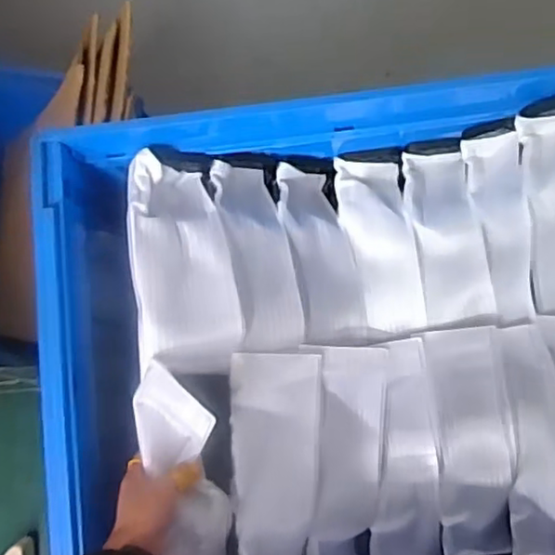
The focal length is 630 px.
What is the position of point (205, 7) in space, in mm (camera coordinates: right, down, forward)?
(-204, -781, 1881)

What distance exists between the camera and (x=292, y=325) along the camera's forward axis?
70.2cm

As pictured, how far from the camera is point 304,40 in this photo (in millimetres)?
1901

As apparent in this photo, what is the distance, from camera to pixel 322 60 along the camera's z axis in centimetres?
192.0

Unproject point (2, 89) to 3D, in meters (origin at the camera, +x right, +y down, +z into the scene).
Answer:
(-0.629, -0.431, 1.531)

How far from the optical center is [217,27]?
6.266ft

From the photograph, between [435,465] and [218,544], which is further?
[435,465]

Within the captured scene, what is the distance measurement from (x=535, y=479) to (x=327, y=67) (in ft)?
5.091

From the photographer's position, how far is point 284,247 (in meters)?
0.716

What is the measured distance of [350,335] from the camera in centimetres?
73.5

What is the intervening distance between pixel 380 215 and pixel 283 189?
4.67 inches

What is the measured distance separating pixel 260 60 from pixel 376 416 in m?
1.491

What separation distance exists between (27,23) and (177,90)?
0.433 m

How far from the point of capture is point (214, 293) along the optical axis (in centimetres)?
66.5

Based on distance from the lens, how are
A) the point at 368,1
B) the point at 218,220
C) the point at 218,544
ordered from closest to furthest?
the point at 218,544
the point at 218,220
the point at 368,1

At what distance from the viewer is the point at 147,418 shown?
2.081 ft

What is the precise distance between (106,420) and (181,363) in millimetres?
183

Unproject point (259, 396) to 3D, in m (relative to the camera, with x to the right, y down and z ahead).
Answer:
(-0.018, 0.127, 0.677)

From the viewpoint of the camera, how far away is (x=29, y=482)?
0.689 meters

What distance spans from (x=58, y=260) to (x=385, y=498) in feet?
1.404

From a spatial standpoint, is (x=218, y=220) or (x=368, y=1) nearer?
(x=218, y=220)

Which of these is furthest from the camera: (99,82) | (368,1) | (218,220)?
(368,1)

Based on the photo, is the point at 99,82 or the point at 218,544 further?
the point at 99,82
